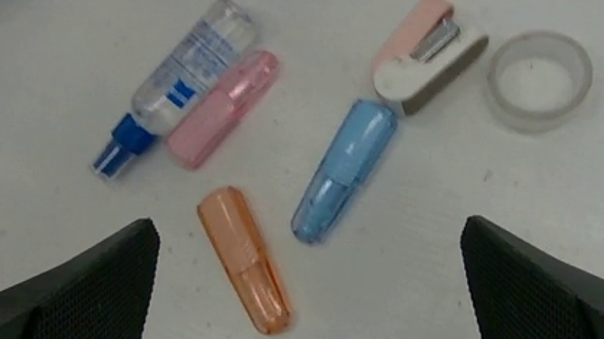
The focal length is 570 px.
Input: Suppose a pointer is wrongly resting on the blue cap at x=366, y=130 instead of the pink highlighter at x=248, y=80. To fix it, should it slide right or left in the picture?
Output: left
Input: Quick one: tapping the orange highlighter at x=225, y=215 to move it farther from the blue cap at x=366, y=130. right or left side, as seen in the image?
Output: right
